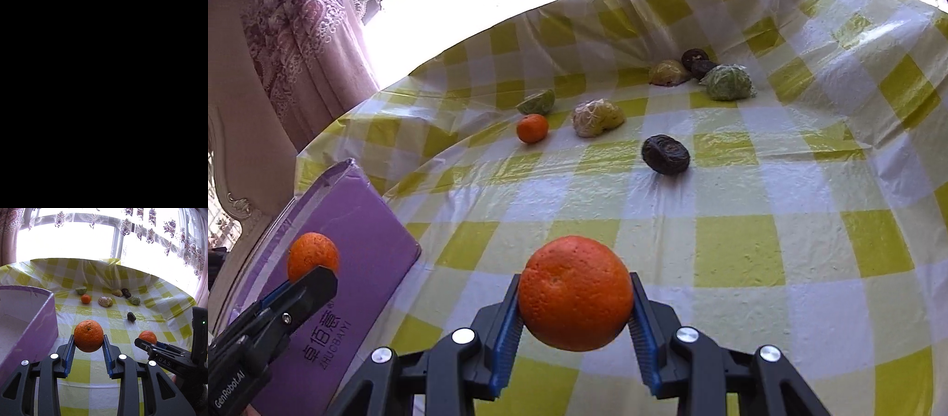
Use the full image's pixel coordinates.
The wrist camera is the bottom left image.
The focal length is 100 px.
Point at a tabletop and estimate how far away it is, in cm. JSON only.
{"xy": [120, 335], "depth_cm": 28.5}
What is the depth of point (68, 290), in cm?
50.3
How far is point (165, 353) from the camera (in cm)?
11.1
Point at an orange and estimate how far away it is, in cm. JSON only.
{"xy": [88, 335], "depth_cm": 10.1}
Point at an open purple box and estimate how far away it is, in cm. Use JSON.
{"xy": [8, 335], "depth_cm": 21.6}
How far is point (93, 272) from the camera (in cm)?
51.9
